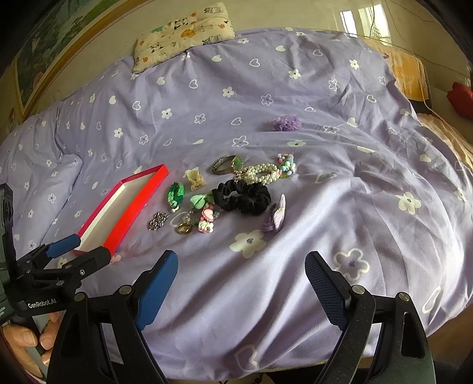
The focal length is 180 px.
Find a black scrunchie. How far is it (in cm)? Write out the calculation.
Location: (253, 200)
Opposite edges: (212, 192), (270, 201)
Apparent span = √((270 - 212)² + (201 - 192)²) = 59 px
Actual span ≈ 8.7 cm
Depth = focal length × actual span / apparent span = 180 × 8.7 / 59 = 26.5 cm
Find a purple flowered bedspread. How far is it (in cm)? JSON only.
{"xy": [378, 198], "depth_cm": 19.9}
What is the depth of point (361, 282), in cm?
13.8
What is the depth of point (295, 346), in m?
0.120
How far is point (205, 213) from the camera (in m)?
0.261
